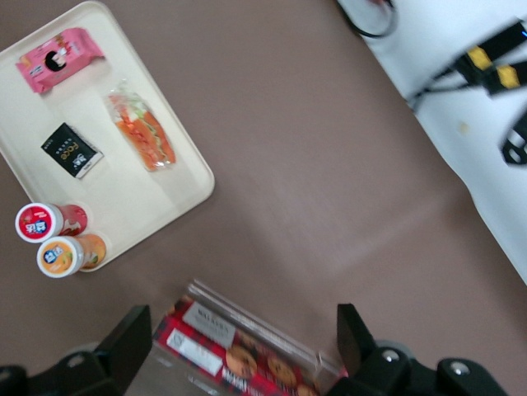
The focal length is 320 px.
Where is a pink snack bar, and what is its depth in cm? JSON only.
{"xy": [70, 51], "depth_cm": 47.7}
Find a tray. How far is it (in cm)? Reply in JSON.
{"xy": [130, 201], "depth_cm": 50.7}
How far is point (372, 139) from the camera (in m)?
0.513
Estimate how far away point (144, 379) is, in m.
0.472
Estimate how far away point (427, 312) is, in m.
0.504
